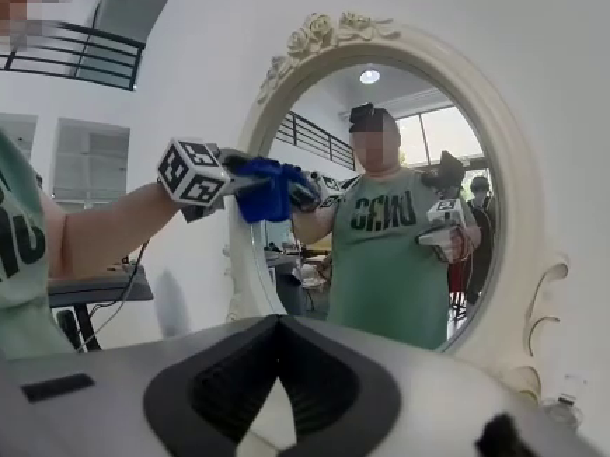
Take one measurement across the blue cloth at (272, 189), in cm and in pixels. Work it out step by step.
Real size ~ 11.3 cm
Endpoints: (272, 160), (272, 220)
Size in the image = 220 - 160 = 60 px
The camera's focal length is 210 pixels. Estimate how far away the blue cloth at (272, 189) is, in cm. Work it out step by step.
Distance = focal length * real size / size in the image = 210 * 11.3 / 60 = 39.5 cm
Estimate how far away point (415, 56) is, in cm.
21.6
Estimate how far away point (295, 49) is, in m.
0.336
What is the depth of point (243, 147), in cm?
43.0
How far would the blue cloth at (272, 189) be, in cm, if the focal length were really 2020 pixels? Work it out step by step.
Distance = focal length * real size / size in the image = 2020 * 11.3 / 60 = 380.4 cm
